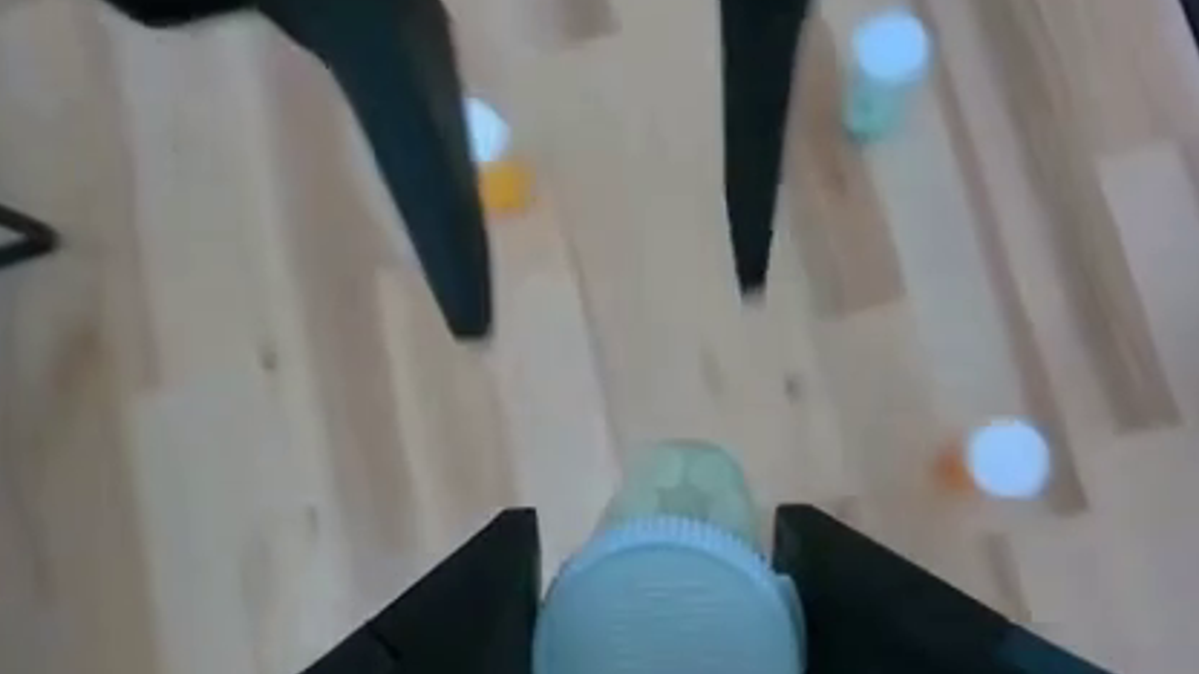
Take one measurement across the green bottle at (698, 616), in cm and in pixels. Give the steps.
Actual size ≈ 2.5 cm
Endpoints: (540, 616), (802, 616)
Apparent size = 802 - 540 = 262 px
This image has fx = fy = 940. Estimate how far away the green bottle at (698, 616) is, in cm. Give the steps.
Depth = focal length · actual size / apparent size = 940 · 2.5 / 262 = 9.0 cm
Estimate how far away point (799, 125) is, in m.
0.404
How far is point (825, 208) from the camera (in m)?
0.397
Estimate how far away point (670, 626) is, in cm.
8.8
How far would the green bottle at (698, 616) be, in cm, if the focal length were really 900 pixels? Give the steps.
Depth = focal length · actual size / apparent size = 900 · 2.5 / 262 = 8.6 cm
